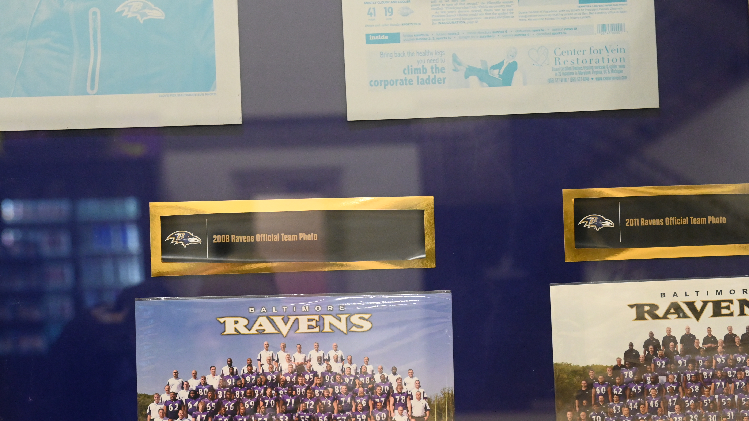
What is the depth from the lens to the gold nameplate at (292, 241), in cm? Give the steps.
Edge pixels: (150, 239), (433, 232)
Actual size parallel to the image plane ≈ 25.7 cm
Size in pixels = √((433 − 150)² + (239 − 232)²) = 283 px
Focal length ≈ 1740 px
Distance from the camera = focal length × actual size ÷ size in pixels = 1740 × 25.7 ÷ 283 = 158.0 cm
